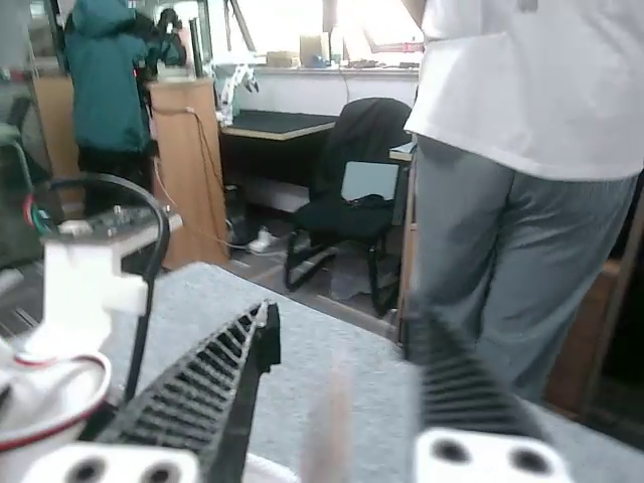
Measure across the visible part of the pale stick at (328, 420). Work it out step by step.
Real span ~ 4.1 cm
Endpoints: (309, 420), (351, 421)
Span in the image = sqrt((351 - 309)**2 + (421 - 420)**2) = 42 px
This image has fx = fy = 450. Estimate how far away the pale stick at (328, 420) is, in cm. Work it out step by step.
Distance = focal length * real span / span in the image = 450 * 4.1 / 42 = 43.9 cm
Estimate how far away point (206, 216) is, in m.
2.06
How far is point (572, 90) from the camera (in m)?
0.56
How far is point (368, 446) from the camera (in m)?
0.41
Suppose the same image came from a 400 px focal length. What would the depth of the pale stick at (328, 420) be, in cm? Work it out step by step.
Distance = focal length * real span / span in the image = 400 * 4.1 / 42 = 39.0 cm
